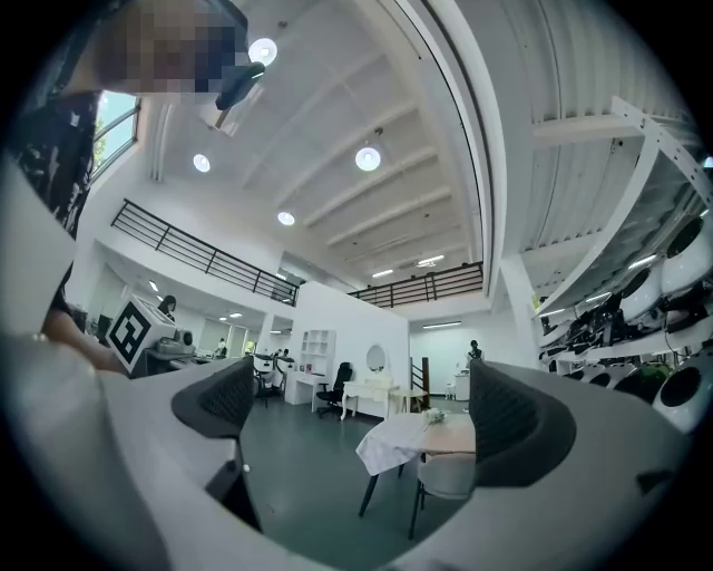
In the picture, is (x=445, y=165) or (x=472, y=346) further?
(x=472, y=346)

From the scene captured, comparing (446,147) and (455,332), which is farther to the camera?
(455,332)

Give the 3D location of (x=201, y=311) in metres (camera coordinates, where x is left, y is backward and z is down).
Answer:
(7.390, -6.407, 1.440)

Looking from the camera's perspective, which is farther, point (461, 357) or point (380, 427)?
point (461, 357)

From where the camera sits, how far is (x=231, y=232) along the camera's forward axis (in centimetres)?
461.2

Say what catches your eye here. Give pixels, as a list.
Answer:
- chair (452,476)

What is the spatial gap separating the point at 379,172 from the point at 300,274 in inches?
202.73

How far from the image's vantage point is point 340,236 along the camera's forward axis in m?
7.148

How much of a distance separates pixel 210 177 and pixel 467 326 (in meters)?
9.839

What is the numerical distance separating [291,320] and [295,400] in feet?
8.741

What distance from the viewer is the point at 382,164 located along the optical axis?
14.493 ft

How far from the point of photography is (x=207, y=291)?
3.588 meters

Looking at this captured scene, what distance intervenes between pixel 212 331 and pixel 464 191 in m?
11.537

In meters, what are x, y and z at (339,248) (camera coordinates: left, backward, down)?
(0.729, -7.832, -1.589)

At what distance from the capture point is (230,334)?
7441 mm

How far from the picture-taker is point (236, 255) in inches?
182.83

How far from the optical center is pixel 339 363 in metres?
3.793

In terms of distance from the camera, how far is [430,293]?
15.434ft
